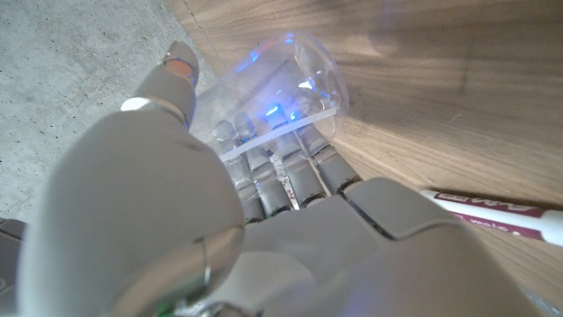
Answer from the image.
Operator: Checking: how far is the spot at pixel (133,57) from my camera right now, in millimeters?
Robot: 611 mm.
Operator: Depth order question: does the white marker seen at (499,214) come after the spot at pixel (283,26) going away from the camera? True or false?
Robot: False.
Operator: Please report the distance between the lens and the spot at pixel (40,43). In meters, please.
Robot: 0.51 m.
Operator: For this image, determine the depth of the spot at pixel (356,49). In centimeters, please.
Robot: 15 cm.
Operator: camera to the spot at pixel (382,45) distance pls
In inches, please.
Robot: 5 in.
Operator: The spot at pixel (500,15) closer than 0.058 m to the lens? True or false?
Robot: False.
